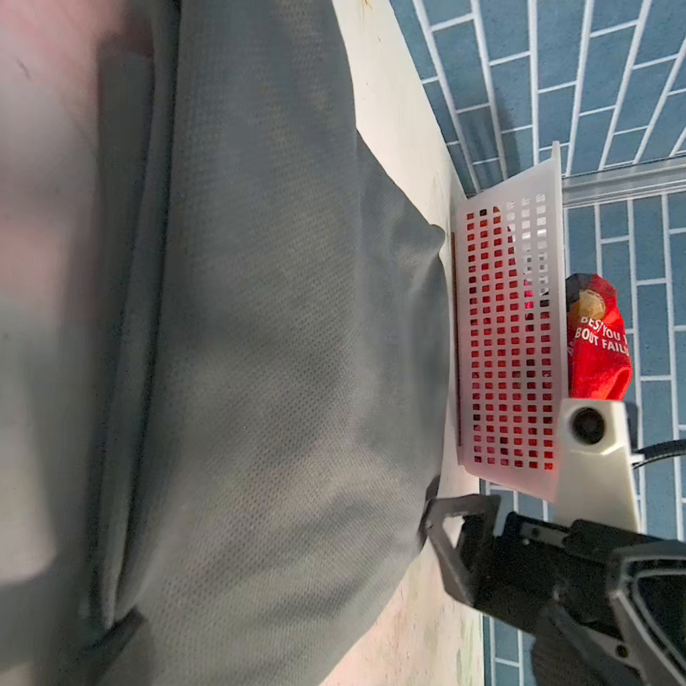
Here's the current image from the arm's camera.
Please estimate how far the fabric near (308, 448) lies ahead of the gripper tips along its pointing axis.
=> Around 4.8 cm forward.
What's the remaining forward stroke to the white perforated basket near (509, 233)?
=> 41.0 cm more.
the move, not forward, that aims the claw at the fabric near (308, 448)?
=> 0.7 cm to the left and 0.9 cm up.
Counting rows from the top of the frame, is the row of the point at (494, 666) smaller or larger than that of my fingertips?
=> The row number is larger for the point at (494, 666).
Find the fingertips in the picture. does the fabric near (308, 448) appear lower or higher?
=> The fabric near (308, 448) is higher in the picture.
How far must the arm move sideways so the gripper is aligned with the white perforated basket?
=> My estimate is 18.3 cm to the right.
